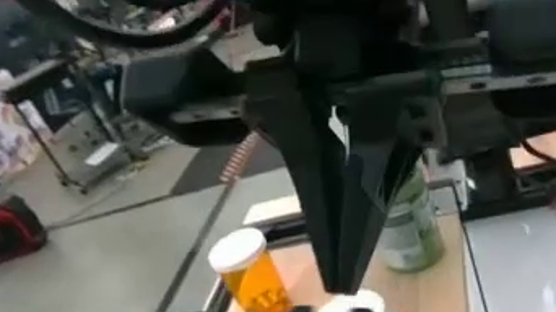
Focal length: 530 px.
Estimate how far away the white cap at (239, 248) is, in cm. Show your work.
Actual size ≈ 4.6 cm
Edges: (211, 267), (263, 233)
Size in pixels = √((263 − 211)² + (267 − 233)²) = 62 px
Depth = focal length × actual size ÷ size in pixels = 530 × 4.6 ÷ 62 = 39.3 cm
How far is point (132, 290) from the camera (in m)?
2.679
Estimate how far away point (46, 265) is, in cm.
338.4
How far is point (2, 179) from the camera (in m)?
5.001
